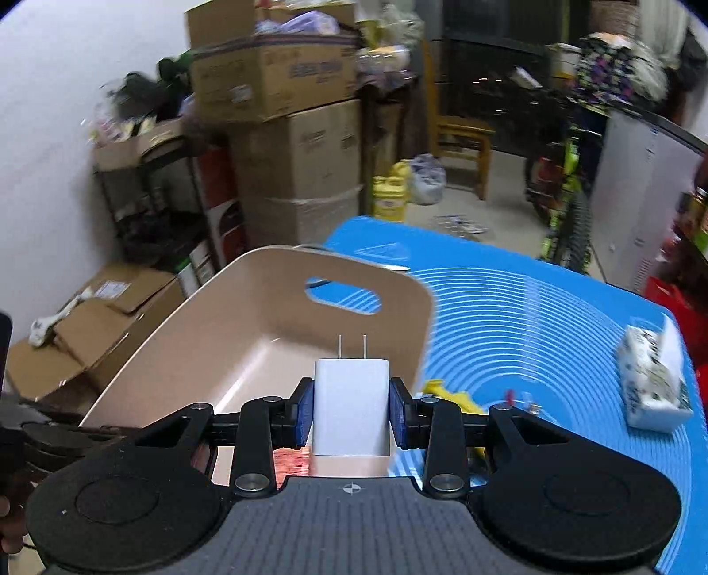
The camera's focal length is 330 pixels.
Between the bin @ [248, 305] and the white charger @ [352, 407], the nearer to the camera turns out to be the white charger.
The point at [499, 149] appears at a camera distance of 257.5 cm.
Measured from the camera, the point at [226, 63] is 59.7 cm away.
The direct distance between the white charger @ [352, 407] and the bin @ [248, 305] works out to 25.3 cm.
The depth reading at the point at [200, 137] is 84.2 cm.
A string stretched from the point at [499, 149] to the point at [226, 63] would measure 273.0 cm.
